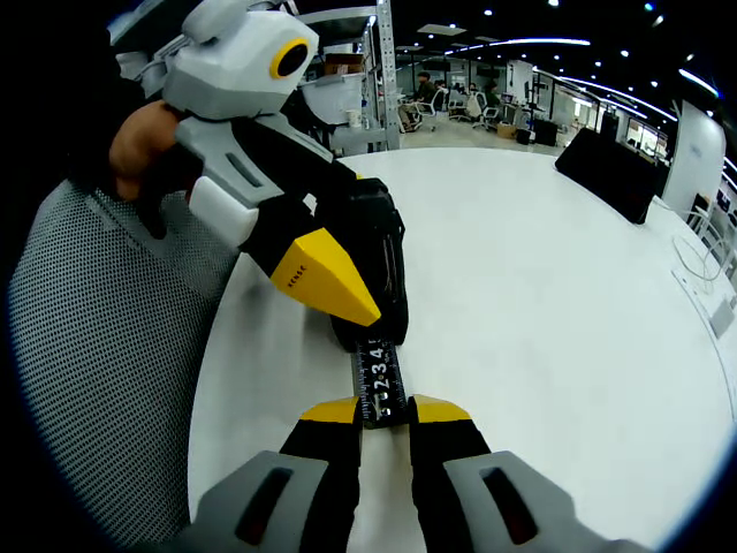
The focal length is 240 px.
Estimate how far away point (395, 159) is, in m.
0.405
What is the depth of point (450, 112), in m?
4.048
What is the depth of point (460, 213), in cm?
25.2
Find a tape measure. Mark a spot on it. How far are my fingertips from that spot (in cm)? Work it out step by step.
Where the fingertips would meet: pixel (384, 395), depth ≈ 12.5 cm
Tape measure: pixel (377, 377), depth ≈ 12.2 cm
Ahead = object depth - fingertip depth = 12.2 - 12.5 = -0.3 cm
Right of the fingertips ≈ -0.4 cm
Down from the fingertips ≈ -1.2 cm
Straight-line distance = sqrt(ahead^2 + right^2 + down^2) = sqrt((-0.3)^2 + (-0.4)^2 + (-1.2)^2) = 1.3 cm
